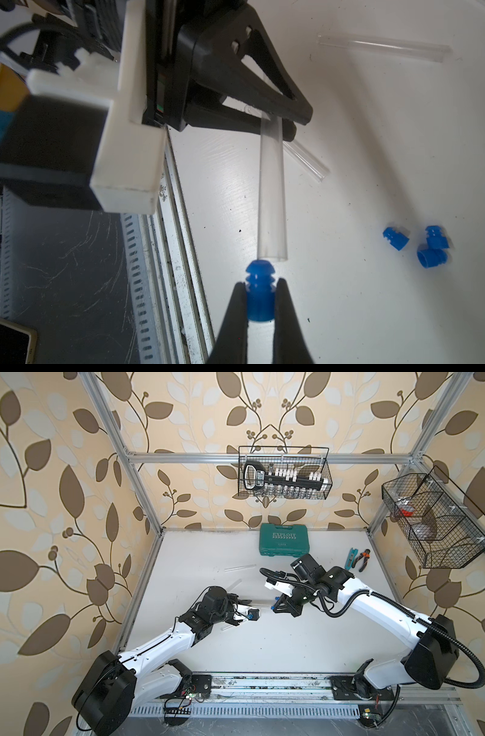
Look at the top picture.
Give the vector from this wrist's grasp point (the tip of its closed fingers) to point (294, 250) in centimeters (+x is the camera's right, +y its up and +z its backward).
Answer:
(5.9, -3.0, -15.7)

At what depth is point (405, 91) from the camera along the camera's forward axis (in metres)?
0.23

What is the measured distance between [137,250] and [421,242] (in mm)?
392

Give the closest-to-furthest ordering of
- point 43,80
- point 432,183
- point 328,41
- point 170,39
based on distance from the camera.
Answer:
point 43,80 < point 170,39 < point 432,183 < point 328,41

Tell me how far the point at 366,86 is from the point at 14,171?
1.003 ft

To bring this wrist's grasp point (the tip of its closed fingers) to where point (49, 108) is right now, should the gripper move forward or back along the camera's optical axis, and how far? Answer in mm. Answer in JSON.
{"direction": "back", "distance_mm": 21}

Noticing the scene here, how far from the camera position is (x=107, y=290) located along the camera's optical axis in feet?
1.20

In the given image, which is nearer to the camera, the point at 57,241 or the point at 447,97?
the point at 447,97

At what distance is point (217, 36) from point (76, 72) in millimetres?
67

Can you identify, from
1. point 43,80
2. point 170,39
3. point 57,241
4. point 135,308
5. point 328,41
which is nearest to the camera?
point 43,80

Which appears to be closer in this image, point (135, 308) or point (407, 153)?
point (407, 153)

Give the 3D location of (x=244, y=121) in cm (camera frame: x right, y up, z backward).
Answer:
(0.2, 4.2, -15.3)

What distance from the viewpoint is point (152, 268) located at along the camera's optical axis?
0.34 meters

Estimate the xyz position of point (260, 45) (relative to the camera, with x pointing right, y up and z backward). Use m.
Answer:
(0.013, 0.087, -0.138)

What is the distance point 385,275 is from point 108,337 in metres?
0.42

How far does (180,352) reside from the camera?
0.29 meters

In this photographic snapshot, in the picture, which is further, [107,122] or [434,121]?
[434,121]

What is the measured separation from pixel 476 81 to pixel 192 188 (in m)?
0.37

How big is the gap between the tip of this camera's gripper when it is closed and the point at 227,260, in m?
0.20

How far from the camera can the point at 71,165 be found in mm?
71

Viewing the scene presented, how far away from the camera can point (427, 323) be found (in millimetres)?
193

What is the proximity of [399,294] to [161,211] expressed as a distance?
33.8cm

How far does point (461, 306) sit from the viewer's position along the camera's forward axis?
0.18 metres

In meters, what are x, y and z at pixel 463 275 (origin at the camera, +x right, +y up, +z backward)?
(0.215, -0.085, -0.187)

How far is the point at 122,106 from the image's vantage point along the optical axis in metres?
0.08

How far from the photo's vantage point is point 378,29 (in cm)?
24.6

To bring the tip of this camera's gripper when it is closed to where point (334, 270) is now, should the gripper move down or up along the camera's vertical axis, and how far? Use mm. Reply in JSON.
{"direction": "down", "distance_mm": 46}
